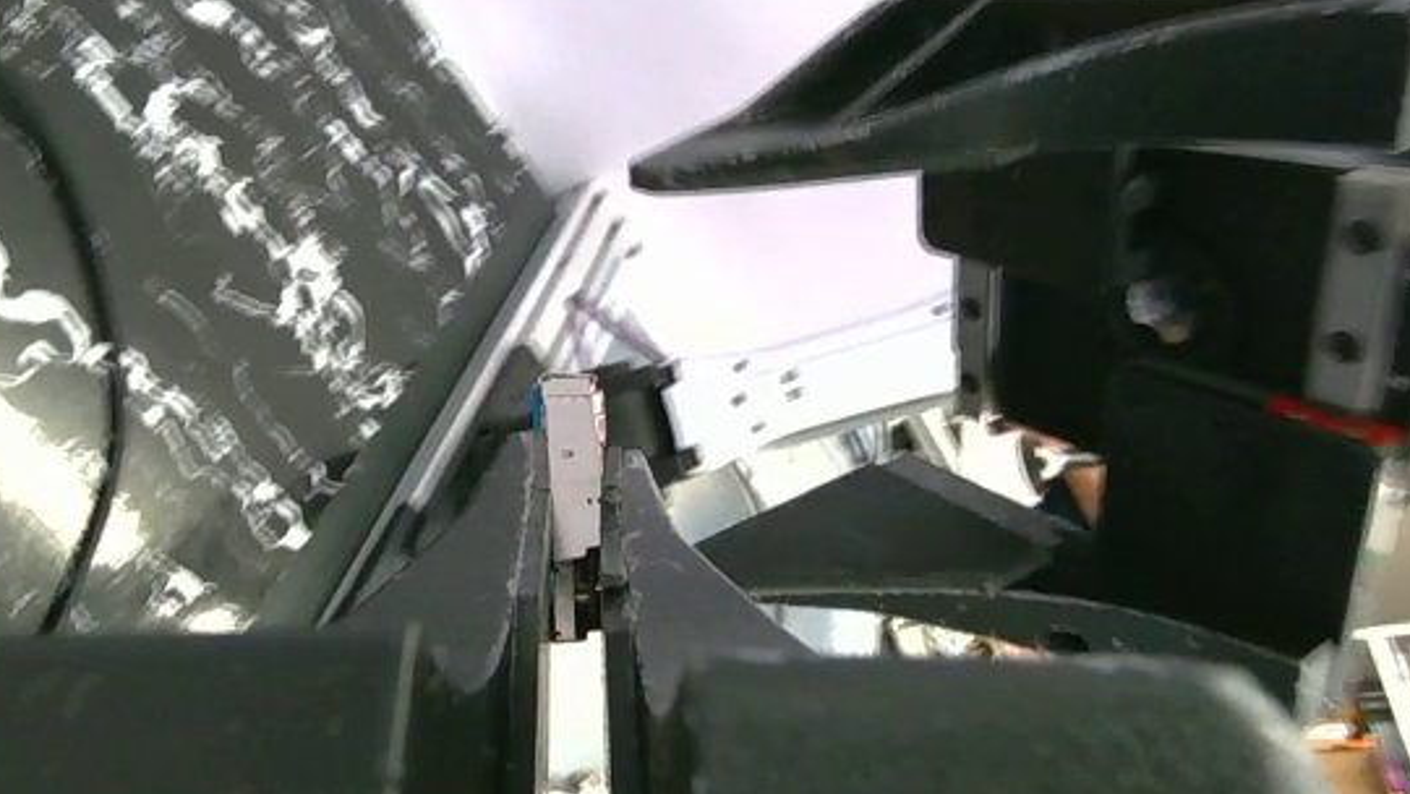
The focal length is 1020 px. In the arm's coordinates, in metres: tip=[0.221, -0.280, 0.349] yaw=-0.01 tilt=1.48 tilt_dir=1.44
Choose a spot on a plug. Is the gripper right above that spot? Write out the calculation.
Plug: pixel (573, 453)
Going straight down, the gripper lands: left of the picture
Error right in the picture ≈ -0.007 m (measured parallel to the ground, though from here the point appears right of the landing spot)
Error up in the picture ≈ -0.003 m
Picture right, in the arm's axes = (cos(yaw), sin(yaw)) = (cos(-0.01), sin(-0.01)) = (1.000, -0.010)
Picture up, in the arm's axes = (-sin(yaw), cos(yaw)) = (0.010, 1.000)
Move = error right · picture right + error up · picture up = -0.007 · (1.000, -0.010) + (-0.003) · (0.010, 1.000) = (-0.007, -0.003) m
New position = tip + move = (0.221, -0.280) + (-0.007, -0.003) = (0.214, -0.283) m
Length of the move = √((-0.007)² + (-0.003)²) = 0.008 m
Lined up (within 0.02 m)? 0.008 < 0.02, so yes
